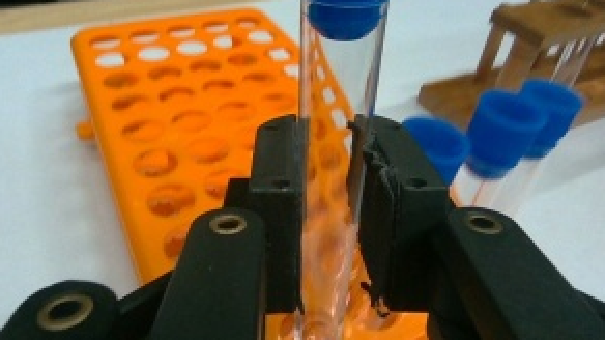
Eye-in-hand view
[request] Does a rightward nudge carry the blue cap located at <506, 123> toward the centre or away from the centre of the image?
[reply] away from the centre
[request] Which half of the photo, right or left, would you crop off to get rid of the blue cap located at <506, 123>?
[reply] right
